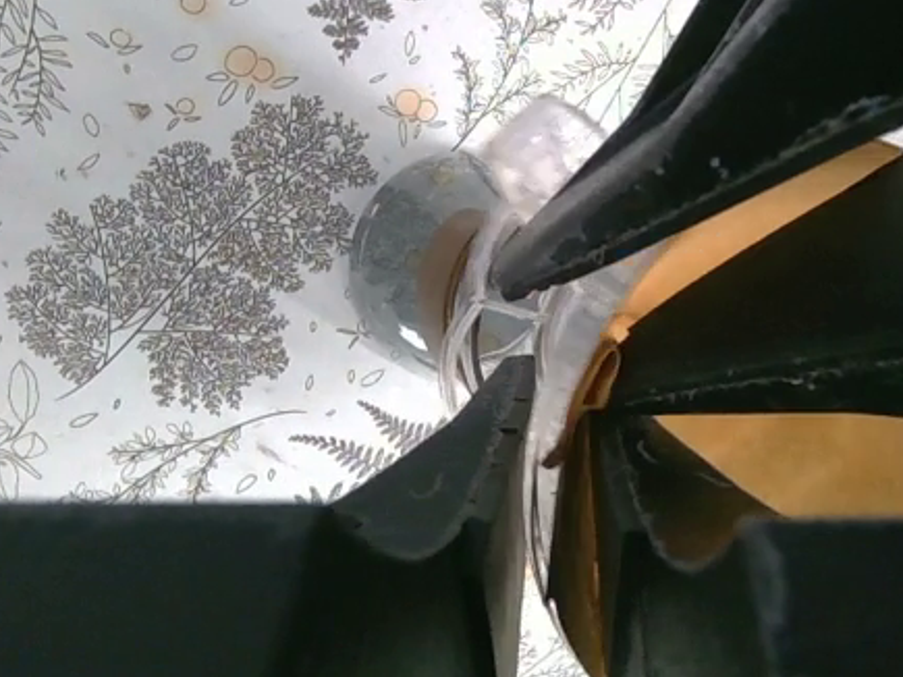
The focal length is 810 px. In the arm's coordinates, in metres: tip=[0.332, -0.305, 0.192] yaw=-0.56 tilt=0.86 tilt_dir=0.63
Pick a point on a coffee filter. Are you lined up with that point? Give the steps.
Coffee filter: at (837, 455)
Where the gripper would land if lowered vertically: (382, 288)
Offset right in the image ≈ 0.051 m
Offset up in the image ≈ -0.015 m
Image right, in the arm's axes = (cos(yaw), sin(yaw)) = (cos(-0.56), sin(-0.56)) = (0.847, -0.531)
Image up, in the arm's axes = (-sin(yaw), cos(yaw)) = (0.531, 0.847)
Move = offset right * image right + offset up * image up = 0.051 * (0.847, -0.531) + (-0.015) * (0.531, 0.847) = (0.035, -0.040) m
Target = tip + move = (0.332, -0.305) + (0.035, -0.040) = (0.367, -0.345) m
Distance to move = sqrt(0.035^2 + (-0.040)^2) = 0.053 m
Lined up (within 0.02 m)? 0.053 >= 0.02, so no
